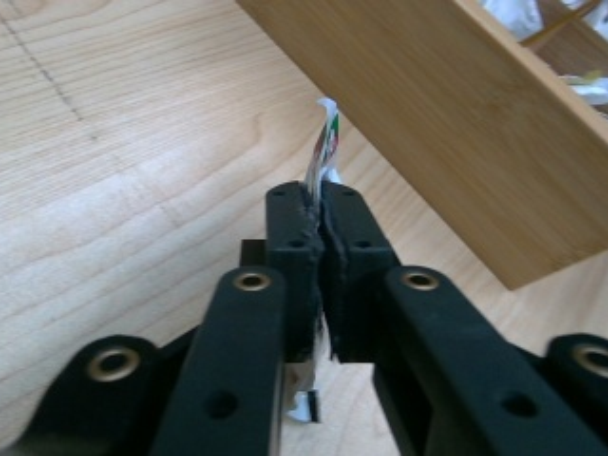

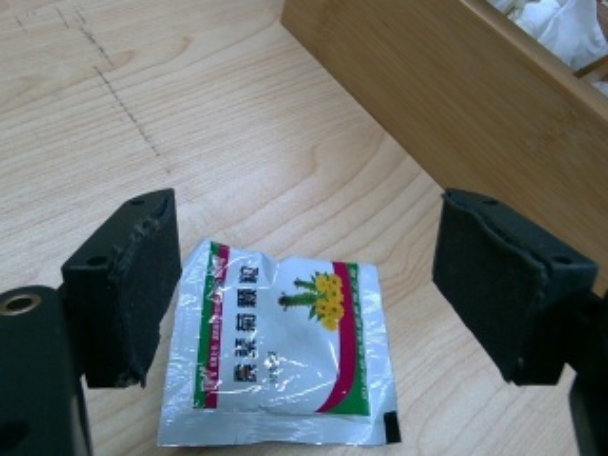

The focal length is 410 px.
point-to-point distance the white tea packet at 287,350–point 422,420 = 58 mm
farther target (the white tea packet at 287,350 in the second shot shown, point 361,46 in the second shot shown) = point 361,46 in the second shot shown
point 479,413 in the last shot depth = 162 mm
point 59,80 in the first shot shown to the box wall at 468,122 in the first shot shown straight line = 167 mm
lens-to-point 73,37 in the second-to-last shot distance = 172 mm
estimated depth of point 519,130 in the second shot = 173 mm
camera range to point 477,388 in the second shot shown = 166 mm
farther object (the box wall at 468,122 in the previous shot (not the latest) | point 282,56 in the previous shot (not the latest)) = point 282,56 in the previous shot (not the latest)
